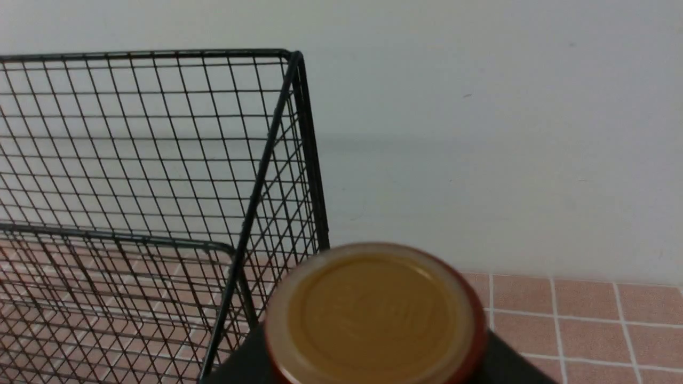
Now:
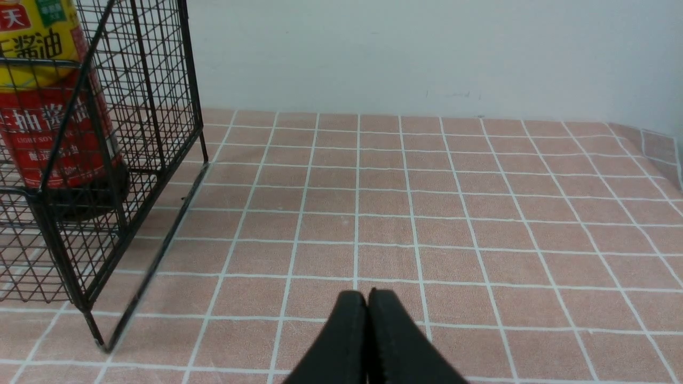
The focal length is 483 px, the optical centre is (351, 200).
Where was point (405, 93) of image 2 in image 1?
[625, 255]
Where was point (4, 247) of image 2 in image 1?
out of view
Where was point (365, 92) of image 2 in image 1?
[562, 251]
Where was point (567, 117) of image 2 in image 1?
out of view
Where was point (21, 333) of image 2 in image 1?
out of view
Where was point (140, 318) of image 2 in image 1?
out of view
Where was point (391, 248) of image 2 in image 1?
out of view
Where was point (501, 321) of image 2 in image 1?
out of view
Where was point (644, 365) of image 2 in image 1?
out of view
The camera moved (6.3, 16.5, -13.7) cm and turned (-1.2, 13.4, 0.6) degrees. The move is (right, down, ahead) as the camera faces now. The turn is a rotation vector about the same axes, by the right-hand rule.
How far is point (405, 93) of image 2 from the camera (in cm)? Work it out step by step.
Match in image 1: (625, 255)
Lens distortion: small
With the camera's turn undone = (625, 255) rotated by (1.2, -13.4, -0.6) degrees = (491, 238)
Disparity in y = 238 - 93 = 145 px
Pixels from centre = 238 - 200 = 38 px
Depth = (focal length * move down - pixels from centre * move ahead) / disparity = (483 * 16.5 - 38 * (-13.7)) / 145 = (7969.5 - (-520.6)) / 145 = 8490.1 / 145 = 58.6 cm
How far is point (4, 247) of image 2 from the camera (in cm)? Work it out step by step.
Match in image 1: out of view, so can't triangulate
Depth by eye ~ 37.6 cm
